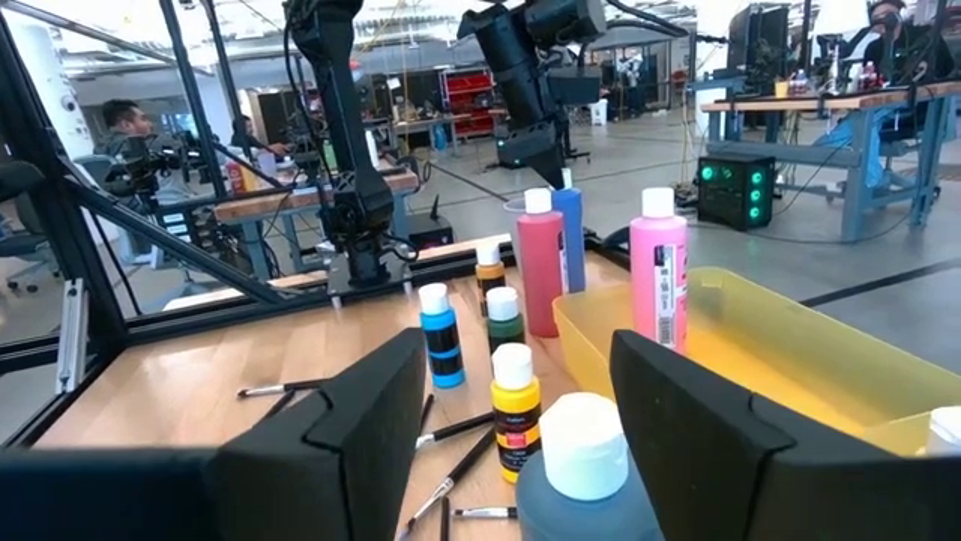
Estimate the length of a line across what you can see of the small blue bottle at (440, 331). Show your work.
Physical span ≈ 10.3 cm
Endpoints: (433, 284), (449, 386)
Span in pixels = sqrt((449 - 433)^2 + (386 - 284)^2) = 103 px
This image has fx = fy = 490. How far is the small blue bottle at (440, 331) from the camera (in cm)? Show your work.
Depth = focal length * physical span / span in pixels = 490 * 10.3 / 103 = 49.0 cm
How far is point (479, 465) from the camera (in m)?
0.372
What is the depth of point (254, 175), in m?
2.044
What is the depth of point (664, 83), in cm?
535.2
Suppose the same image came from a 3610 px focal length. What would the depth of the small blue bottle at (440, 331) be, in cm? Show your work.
Depth = focal length * physical span / span in pixels = 3610 * 10.3 / 103 = 361.0 cm
